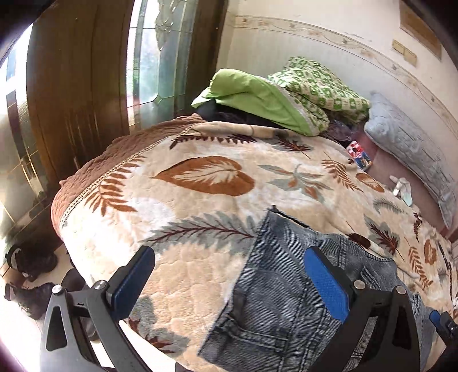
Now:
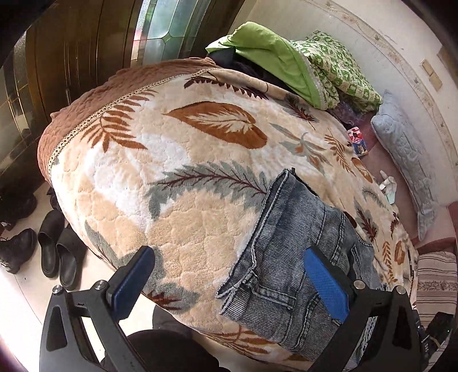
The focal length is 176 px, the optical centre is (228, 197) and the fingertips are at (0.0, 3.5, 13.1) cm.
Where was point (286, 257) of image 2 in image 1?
[272, 298]
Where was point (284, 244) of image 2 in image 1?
[267, 285]
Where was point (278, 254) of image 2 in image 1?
[261, 296]
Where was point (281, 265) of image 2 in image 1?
[266, 307]
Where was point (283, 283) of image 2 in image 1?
[269, 325]
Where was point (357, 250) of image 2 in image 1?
[369, 272]
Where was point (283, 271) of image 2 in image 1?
[269, 312]
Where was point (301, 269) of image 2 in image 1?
[292, 308]
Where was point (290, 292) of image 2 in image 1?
[279, 334]
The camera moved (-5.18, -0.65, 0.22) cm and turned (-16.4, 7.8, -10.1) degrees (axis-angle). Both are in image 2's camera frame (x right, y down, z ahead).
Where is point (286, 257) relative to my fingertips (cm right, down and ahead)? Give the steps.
Same point in image 1: (272, 298)
Lens distortion: large, but it has little effect on this depth
Corrected for the turn = (272, 298) rotated by (16.4, -7.8, 10.1) degrees = (232, 241)
Parallax in x = 232 - 286 = -54 px
Pixels from centre = 232 - 228 = 4 px
Depth = (focal length × move right - pixels from centre × move ahead) / parallax = (176 × (-5.18) - 4 × 0.22) / (-54) = (-911.68 - 0.88) / (-54) = -912.56 / (-54) = 16.9 cm
Right of the camera ≈ 6.1 cm
Down from the camera ≈ 6.3 cm
Offset = (right, down, depth) - fingertips = (6.1, 6.3, 16.9) - (0.0, 3.5, 13.1) = (6.1, 2.8, 3.8) cm
Would the fingertips close on that exact spot? no
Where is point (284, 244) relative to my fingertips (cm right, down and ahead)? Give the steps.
Same point in image 1: (267, 285)
Lens distortion: large, but it has little effect on this depth
Corrected for the turn = (267, 285) rotated by (16.4, -7.8, 10.1) degrees = (230, 231)
Parallax in x = 230 - 284 = -54 px
Pixels from centre = 230 - 228 = 2 px
Depth = (focal length × move right - pixels from centre × move ahead) / parallax = (176 × (-5.18) - 2 × 0.22) / (-54) = (-911.68 - 0.44) / (-54) = -912.12 / (-54) = 16.9 cm
Right of the camera ≈ 5.7 cm
Down from the camera ≈ 4.8 cm
Offset = (right, down, depth) - fingertips = (5.7, 4.8, 16.9) - (0.0, 3.5, 13.1) = (5.7, 1.3, 3.8) cm
Would the fingertips close on that exact spot? no
